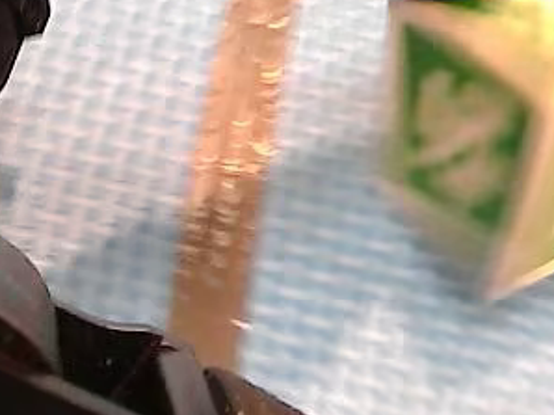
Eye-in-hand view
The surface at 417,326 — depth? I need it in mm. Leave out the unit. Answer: 192
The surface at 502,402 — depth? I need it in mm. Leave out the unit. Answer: 190
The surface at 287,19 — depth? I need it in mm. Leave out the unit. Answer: 215
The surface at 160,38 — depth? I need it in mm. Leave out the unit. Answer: 206
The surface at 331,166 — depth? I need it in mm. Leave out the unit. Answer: 203
